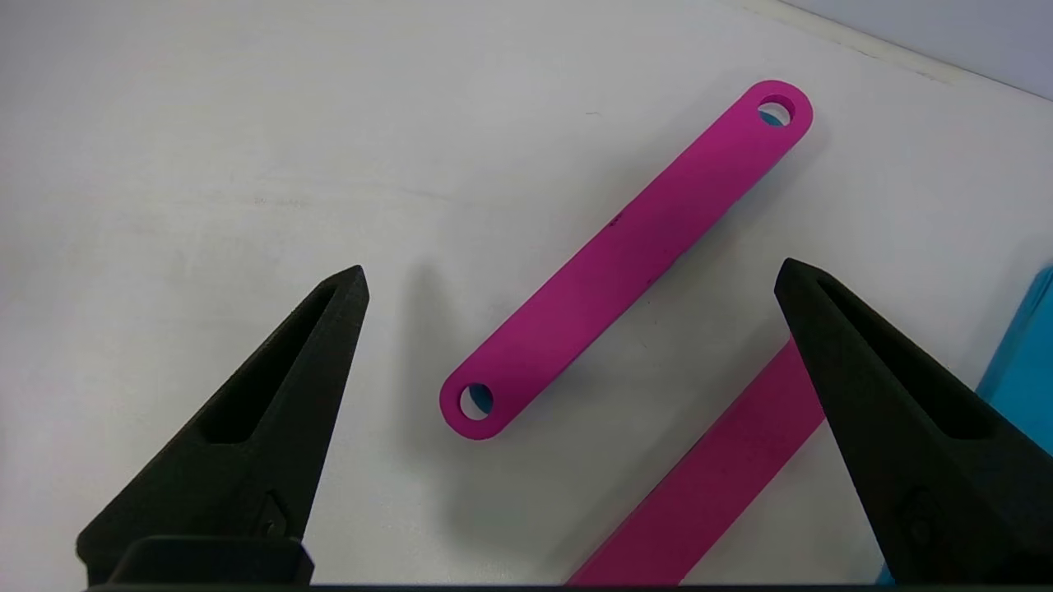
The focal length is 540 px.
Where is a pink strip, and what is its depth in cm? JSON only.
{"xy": [733, 461], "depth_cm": 13.1}
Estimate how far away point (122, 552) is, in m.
0.063
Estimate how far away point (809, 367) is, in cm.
11.0
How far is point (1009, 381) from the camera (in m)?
0.129
